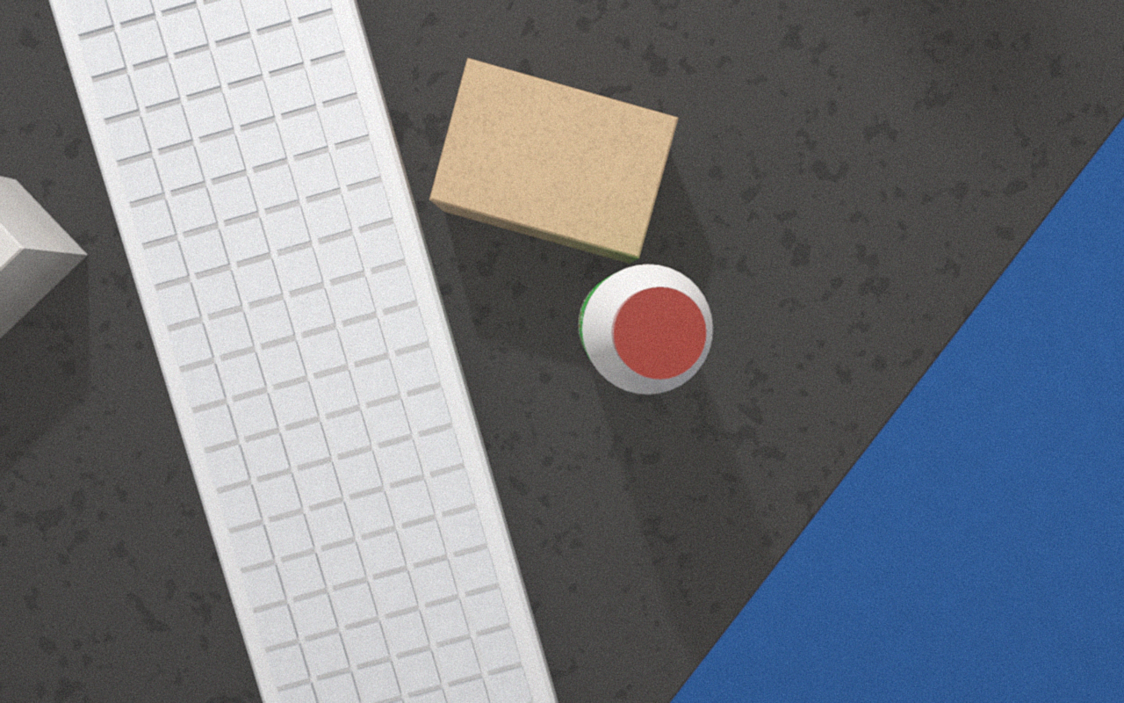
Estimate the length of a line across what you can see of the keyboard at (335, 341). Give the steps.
Actual size ≈ 13.0 cm
Edges: (168, 390), (444, 310)
Size in the image = √((444 - 168)² + (390 - 310)²) = 287 px
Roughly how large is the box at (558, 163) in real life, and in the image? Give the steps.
Actual size ≈ 8.9 cm
Edges: (448, 132), (657, 191)
Size in the image = √((657 - 448)² + (191 - 132)²) = 217 px
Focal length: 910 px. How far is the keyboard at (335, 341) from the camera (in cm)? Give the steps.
Distance from the camera = focal length · actual size / size in the image = 910 · 13.0 / 287 = 41.2 cm
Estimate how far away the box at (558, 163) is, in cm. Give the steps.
Distance from the camera = focal length · actual size / size in the image = 910 · 8.9 / 217 = 37.3 cm
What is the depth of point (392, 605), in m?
0.411
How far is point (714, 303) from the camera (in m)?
0.421
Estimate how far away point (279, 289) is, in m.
0.404
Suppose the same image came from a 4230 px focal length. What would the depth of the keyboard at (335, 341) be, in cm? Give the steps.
Distance from the camera = focal length · actual size / size in the image = 4230 · 13.0 / 287 = 191.6 cm
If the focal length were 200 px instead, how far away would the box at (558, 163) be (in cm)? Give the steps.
Distance from the camera = focal length · actual size / size in the image = 200 · 8.9 / 217 = 8.2 cm
